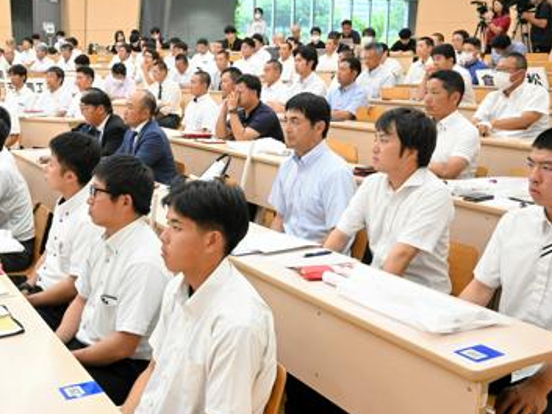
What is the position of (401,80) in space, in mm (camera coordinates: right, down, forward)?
(1628, -1677, 8693)

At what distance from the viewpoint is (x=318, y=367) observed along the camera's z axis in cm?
217

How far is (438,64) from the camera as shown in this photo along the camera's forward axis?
6069 mm

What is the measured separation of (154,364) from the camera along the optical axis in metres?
1.83

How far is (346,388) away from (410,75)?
24.1ft

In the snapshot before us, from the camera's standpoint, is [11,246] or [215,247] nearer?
[215,247]

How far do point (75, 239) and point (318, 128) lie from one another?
4.50ft

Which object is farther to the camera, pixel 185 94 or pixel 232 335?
pixel 185 94

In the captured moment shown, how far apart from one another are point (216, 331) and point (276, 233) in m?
1.37

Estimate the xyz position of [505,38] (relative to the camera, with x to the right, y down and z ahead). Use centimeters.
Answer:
(249, -186, 736)

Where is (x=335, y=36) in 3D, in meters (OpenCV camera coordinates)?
(0.92, -2.69, 10.24)

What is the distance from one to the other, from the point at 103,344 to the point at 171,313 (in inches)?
15.4

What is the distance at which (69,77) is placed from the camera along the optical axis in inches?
395

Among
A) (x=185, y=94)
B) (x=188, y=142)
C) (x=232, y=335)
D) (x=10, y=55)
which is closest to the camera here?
(x=232, y=335)

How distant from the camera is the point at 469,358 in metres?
1.69

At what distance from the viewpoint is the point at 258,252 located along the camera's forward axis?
2579 mm

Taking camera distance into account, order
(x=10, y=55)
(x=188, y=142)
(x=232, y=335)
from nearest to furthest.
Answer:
(x=232, y=335)
(x=188, y=142)
(x=10, y=55)

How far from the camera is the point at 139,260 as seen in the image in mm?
2037

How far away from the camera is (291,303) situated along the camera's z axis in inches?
87.7

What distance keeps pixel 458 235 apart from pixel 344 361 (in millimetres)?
1680

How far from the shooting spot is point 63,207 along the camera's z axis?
2.82 metres

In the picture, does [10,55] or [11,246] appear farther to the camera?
[10,55]

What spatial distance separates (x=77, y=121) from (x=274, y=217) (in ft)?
13.4
